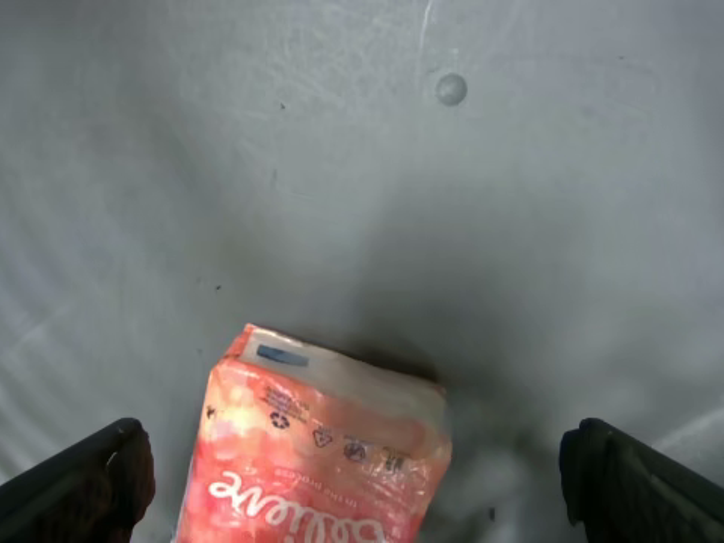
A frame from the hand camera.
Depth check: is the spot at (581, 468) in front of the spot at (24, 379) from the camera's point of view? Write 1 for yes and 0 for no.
1
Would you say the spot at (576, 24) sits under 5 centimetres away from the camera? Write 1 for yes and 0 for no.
0
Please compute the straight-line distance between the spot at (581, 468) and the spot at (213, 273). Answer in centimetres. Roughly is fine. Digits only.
9
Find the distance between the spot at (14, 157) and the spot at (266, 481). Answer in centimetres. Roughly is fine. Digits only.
10
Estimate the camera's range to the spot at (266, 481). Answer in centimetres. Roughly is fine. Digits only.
10
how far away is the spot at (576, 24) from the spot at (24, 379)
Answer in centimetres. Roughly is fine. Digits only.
17
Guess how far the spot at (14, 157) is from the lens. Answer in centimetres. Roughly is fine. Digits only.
12
